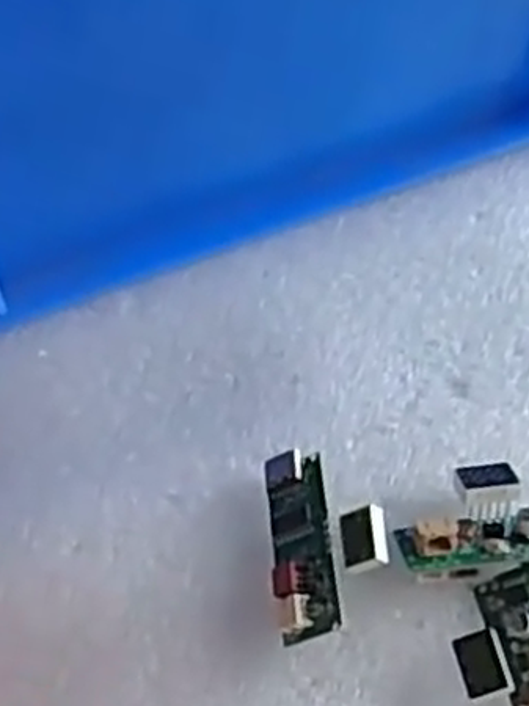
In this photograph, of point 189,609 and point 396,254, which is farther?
point 396,254

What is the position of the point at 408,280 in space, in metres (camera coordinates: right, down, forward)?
(0.035, -0.017, 0.271)

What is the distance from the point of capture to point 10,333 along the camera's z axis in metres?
0.259

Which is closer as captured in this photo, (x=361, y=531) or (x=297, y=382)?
(x=361, y=531)

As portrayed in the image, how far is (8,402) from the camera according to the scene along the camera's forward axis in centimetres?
25.3

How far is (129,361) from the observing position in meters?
0.258

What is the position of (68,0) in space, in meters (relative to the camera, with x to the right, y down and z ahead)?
(-0.035, -0.062, 0.207)

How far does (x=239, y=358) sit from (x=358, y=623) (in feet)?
0.225

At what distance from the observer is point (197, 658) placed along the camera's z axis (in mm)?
220

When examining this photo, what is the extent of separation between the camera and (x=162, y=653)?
22.0 centimetres

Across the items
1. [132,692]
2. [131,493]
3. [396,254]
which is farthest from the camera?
[396,254]

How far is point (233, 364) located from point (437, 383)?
4.7 cm

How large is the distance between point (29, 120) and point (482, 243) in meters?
0.113

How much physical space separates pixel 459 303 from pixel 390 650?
89 mm

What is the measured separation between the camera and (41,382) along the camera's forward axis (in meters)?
0.255

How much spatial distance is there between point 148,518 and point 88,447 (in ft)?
0.075

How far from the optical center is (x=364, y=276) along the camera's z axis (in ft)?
0.888

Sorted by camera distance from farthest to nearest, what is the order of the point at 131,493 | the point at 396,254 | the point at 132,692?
the point at 396,254
the point at 131,493
the point at 132,692

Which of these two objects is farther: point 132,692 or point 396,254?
point 396,254

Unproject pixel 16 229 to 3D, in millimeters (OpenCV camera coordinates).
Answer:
(-53, -26, 248)

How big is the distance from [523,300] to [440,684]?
9.9 centimetres

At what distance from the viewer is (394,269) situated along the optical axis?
272 mm

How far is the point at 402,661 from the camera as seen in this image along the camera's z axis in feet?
0.717
